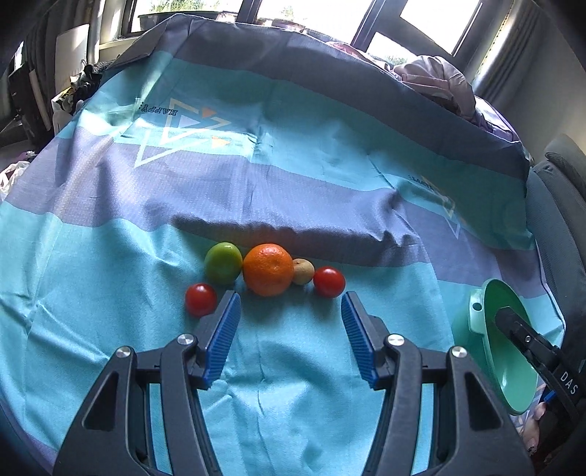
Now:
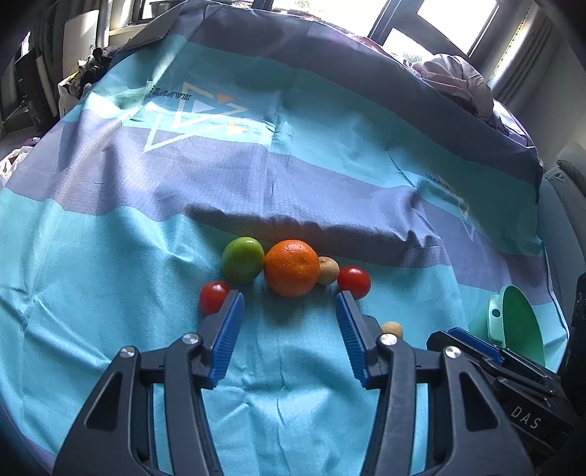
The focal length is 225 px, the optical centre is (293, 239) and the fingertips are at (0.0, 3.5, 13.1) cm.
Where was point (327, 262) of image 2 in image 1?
[302, 263]
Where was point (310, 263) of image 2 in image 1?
[283, 264]
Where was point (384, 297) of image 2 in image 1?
[361, 295]
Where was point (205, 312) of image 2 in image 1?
[191, 311]
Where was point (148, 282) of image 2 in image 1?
[139, 284]
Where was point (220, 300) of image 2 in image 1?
[205, 300]
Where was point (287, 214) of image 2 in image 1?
[263, 220]
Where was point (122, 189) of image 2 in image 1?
[115, 203]
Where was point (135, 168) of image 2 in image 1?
[126, 183]
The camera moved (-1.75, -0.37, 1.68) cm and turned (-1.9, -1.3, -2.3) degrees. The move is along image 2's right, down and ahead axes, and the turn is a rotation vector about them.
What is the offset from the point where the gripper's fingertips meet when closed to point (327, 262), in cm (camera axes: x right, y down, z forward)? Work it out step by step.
Same point in image 1: (302, 263)
Lens distortion: small
Without the rotation = (302, 263) rotated by (1.9, 1.3, 2.3) degrees = (306, 256)
Shift in x = 306 − 327 = -21 px
Pixels from centre = 306 − 293 = 13 px
Depth = (focal length × move right − pixels from centre × move ahead) ÷ shift = (225 × (-1.75) − 13 × 1.68) ÷ (-21) = (-393.75 − 21.84) ÷ (-21) = -415.59 ÷ (-21) = 19.8 cm
Right of the camera = (x − centre x) × depth ÷ focal length = (327 − 293) × 19.8 ÷ 225 = 3.0 cm
Down from the camera = (y − centre y) × depth ÷ focal length = (262 − 239) × 19.8 ÷ 225 = 2.0 cm
Offset = (right, down, depth) − fingertips = (3.0, 2.0, 19.8) − (0.0, 3.5, 13.1) = (3.0, -1.5, 6.7) cm
Between the fingers? no
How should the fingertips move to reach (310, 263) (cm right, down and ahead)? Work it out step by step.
Same point in image 1: (283, 264)
Lens distortion: small
Without the rotation = (283, 264) rotated by (1.9, 1.3, 2.3) degrees = (287, 256)
Shift in x = 287 − 310 = -23 px
Pixels from centre = 287 − 293 = -6 px
Depth = (focal length × move right − pixels from centre × move ahead) ÷ shift = (225 × (-1.75) − (-6) × 1.68) ÷ (-23) = (-393.75 − (-10.08)) ÷ (-23) = -383.67 ÷ (-23) = 16.7 cm
Right of the camera = (x − centre x) × depth ÷ focal length = (310 − 293) × 16.7 ÷ 225 = 1.3 cm
Down from the camera = (y − centre y) × depth ÷ focal length = (263 − 239) × 16.7 ÷ 225 = 1.8 cm
Offset = (right, down, depth) − fingertips = (1.3, 1.8, 16.7) − (0.0, 3.5, 13.1) = (1.3, -1.7, 3.6) cm
Between the fingers? no
